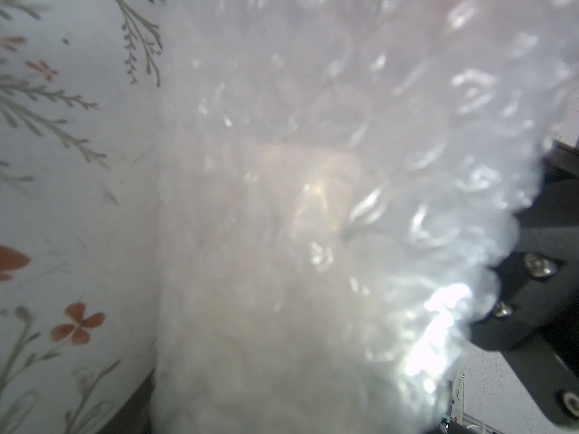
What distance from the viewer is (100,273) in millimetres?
75

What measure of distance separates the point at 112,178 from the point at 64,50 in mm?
34

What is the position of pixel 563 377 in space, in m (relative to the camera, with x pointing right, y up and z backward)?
(0.088, -0.048, -0.084)

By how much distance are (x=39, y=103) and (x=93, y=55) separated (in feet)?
0.07

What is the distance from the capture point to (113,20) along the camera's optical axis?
0.07 m

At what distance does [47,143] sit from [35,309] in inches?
1.68

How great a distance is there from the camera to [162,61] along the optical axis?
83 millimetres

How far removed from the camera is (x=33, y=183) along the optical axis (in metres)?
0.06

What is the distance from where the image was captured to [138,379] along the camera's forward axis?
0.09m

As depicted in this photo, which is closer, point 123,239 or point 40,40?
point 40,40

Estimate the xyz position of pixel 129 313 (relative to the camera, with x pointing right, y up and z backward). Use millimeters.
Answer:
(-57, -32, -83)

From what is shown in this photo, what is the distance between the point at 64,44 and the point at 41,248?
5.3 centimetres

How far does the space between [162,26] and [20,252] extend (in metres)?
0.08

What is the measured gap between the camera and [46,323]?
0.06 m

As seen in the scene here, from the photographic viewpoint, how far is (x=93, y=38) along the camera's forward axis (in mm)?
67

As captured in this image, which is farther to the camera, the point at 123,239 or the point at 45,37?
the point at 123,239

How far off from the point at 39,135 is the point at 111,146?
0.02 meters

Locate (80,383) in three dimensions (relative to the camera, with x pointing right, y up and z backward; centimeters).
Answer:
(-6.4, -4.8, -7.1)

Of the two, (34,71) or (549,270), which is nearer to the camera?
(34,71)

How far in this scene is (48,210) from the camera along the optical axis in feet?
0.21

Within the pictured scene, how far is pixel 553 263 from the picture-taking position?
0.266 ft
